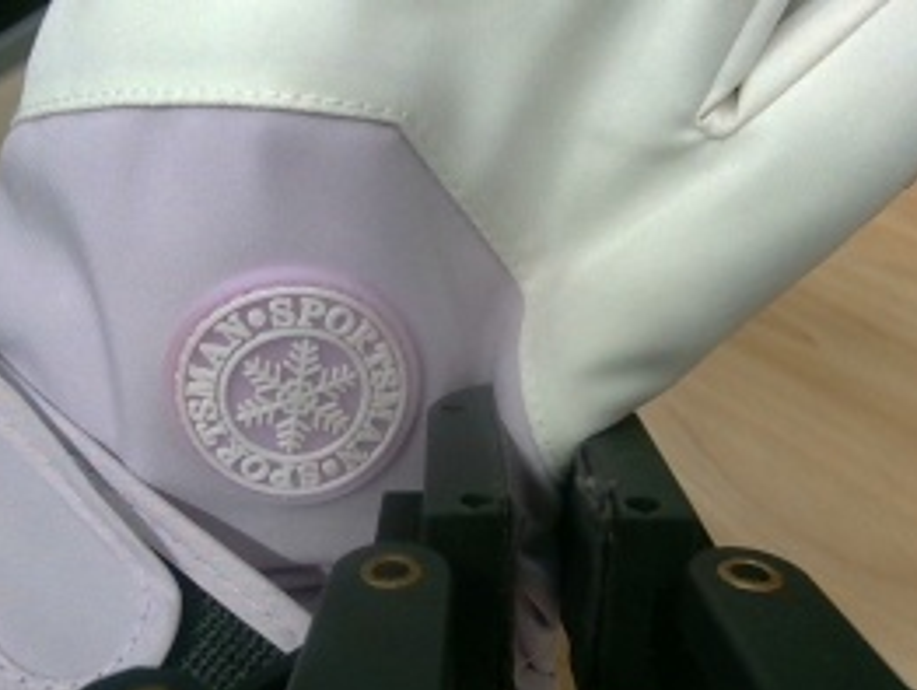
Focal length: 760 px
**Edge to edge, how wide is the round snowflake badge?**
26mm

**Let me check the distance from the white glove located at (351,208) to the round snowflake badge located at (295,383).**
20mm

